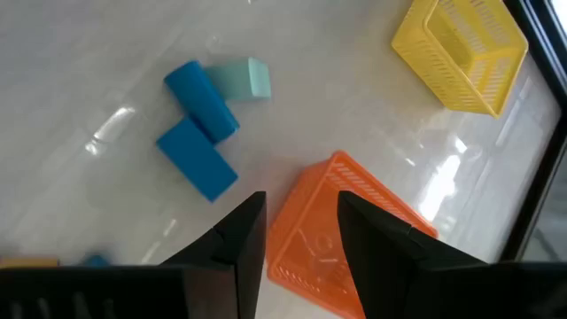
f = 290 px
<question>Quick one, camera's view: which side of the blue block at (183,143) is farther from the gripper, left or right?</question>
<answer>left</answer>
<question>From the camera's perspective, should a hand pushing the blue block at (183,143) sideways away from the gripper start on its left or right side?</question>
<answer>right</answer>
